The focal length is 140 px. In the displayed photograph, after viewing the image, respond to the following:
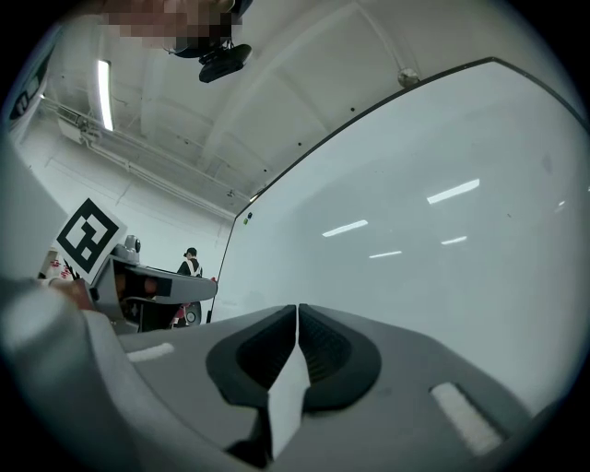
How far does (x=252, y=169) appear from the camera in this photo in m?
2.896

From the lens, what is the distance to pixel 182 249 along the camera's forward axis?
2.484 m

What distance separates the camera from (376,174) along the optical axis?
188mm

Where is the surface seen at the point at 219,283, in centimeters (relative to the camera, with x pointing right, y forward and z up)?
(-38.9, 65.3, -25.1)

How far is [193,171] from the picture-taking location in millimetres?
2509

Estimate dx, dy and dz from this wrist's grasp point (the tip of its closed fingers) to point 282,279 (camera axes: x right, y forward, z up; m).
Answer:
(-0.018, 0.169, -0.038)

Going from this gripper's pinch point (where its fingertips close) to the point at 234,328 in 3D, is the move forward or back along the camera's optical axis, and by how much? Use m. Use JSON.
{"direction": "back", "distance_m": 0.043}

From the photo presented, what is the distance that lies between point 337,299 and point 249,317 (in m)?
0.132

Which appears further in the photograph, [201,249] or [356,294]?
[201,249]

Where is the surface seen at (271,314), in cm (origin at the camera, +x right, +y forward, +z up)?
(-1.6, 8.5, -5.3)

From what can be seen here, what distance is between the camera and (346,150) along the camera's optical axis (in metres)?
0.257

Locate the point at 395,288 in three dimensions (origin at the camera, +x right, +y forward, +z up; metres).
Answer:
(0.108, 0.125, -0.056)

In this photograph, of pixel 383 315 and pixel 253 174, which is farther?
pixel 253 174

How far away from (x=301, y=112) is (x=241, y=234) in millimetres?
2274

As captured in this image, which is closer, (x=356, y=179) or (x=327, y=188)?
(x=356, y=179)

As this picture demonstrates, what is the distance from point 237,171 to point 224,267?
9.827ft

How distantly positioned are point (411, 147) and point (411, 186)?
7.1 cm

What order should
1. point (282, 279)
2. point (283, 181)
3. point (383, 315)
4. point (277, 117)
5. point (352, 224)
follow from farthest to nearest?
point (277, 117)
point (283, 181)
point (282, 279)
point (352, 224)
point (383, 315)

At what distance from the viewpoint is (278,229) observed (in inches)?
14.07

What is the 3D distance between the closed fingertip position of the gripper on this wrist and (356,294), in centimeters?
9.9

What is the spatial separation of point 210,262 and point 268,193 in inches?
118.02

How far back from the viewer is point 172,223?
2.432m

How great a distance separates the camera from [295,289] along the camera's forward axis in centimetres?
23.7

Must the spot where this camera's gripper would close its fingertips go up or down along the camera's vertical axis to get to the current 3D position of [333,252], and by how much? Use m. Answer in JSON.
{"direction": "up", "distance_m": 0.027}

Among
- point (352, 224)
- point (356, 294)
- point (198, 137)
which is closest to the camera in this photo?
point (356, 294)

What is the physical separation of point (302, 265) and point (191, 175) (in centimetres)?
363.9

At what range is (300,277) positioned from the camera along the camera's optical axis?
23.9cm
